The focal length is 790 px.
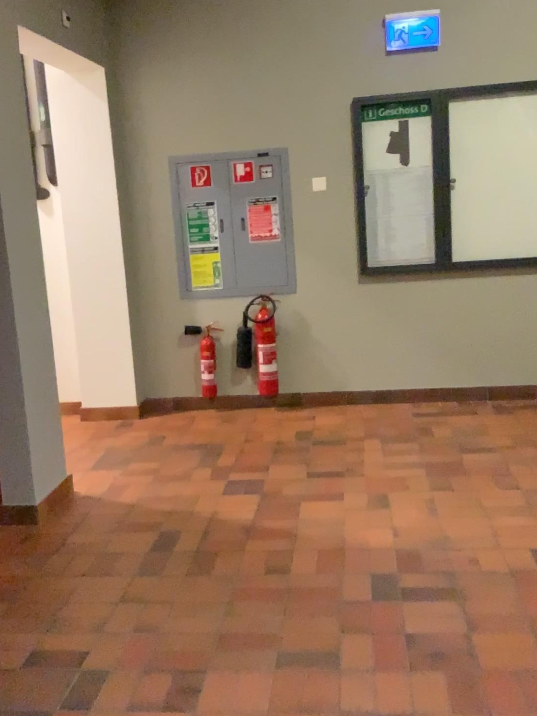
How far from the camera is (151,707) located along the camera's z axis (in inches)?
89.4

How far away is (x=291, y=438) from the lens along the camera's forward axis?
15.3ft

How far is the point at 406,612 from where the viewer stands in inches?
106

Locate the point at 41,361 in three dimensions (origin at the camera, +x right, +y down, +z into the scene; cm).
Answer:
(-110, 2, 377)

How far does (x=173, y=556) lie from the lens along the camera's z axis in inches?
126

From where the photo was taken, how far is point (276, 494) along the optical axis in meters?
3.81

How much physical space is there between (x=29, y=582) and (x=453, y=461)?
2.17 meters

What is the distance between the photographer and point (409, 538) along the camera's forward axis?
10.6 ft

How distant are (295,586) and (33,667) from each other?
94 centimetres

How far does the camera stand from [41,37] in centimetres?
395

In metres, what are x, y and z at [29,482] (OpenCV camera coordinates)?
(-1.13, 0.59, 3.73)

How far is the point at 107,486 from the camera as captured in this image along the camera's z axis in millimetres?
4031

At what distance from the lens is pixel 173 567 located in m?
3.10

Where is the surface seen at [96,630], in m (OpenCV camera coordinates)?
(-0.58, 0.91, 2.69)
